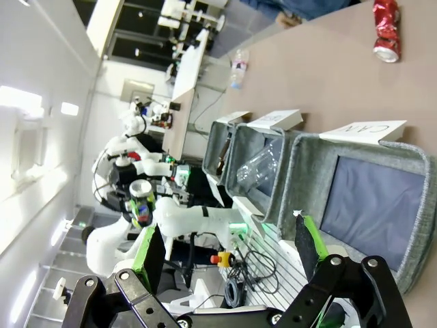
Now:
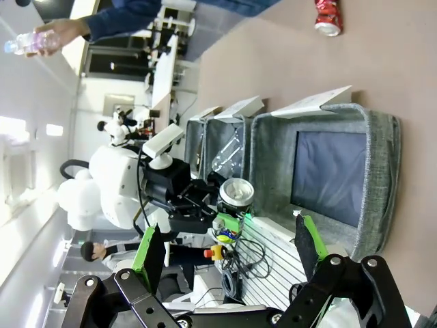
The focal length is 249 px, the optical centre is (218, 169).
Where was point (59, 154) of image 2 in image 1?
[71, 133]
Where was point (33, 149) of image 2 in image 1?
[45, 126]
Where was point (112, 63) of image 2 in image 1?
[137, 50]
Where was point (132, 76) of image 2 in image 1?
[154, 64]
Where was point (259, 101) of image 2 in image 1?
[299, 115]
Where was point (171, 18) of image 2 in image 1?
[200, 11]
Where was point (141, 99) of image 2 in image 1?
[161, 89]
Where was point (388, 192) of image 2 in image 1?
[428, 240]
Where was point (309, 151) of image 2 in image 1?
[348, 179]
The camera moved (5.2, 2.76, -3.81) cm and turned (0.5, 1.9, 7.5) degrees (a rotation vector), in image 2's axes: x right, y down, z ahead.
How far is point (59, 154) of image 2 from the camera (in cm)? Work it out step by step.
Same point in image 1: (71, 133)
Lens distortion: too large to triangulate
Estimated depth ≈ 392.1 cm
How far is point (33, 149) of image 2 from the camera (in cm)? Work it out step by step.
Same point in image 1: (45, 126)
Lens distortion: too large to triangulate
Estimated depth ≈ 276.9 cm
